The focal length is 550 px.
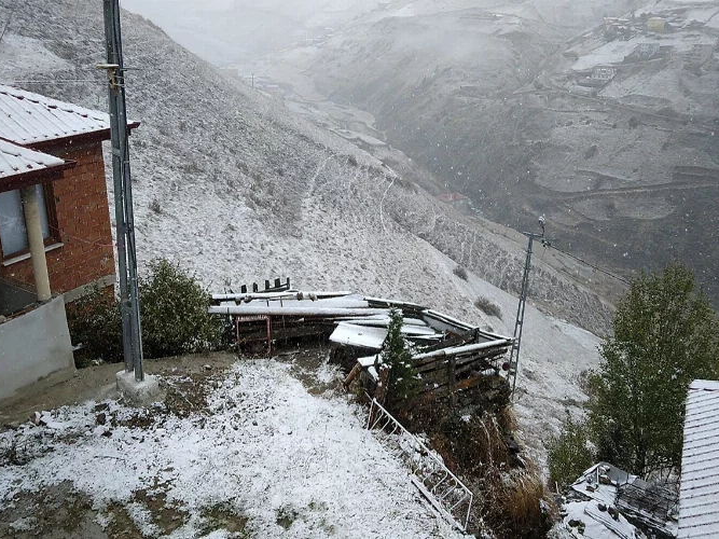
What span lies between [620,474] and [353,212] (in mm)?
26445

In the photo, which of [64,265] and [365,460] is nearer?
[365,460]

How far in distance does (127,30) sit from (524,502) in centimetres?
5049

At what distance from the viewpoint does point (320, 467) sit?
8.97 m

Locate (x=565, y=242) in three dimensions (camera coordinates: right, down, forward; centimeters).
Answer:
(2524, -337, 6710)

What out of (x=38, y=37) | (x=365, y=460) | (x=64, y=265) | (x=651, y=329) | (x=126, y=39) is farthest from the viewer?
(x=126, y=39)

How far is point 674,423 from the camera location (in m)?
16.4

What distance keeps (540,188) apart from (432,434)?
72.9m

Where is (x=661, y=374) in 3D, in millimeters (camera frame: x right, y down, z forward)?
(9334, 3250, 16851)

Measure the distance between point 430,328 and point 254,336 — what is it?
4545 millimetres

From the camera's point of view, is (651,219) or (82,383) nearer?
(82,383)

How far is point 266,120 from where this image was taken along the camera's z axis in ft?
160

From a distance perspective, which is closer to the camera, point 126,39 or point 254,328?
point 254,328

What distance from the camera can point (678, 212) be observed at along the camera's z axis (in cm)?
6723

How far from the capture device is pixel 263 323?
13.6 meters

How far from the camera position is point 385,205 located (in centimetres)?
4330

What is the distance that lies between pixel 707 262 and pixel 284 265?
53.7m

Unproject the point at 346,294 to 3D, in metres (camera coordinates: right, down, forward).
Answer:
(-0.38, 0.75, 16.42)

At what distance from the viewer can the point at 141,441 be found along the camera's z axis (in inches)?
363

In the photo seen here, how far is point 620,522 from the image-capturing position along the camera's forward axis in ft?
41.6

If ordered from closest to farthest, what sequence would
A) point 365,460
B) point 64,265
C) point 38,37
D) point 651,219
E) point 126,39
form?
point 365,460
point 64,265
point 38,37
point 126,39
point 651,219

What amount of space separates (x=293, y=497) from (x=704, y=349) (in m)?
15.1

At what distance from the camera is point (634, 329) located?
18.2 metres
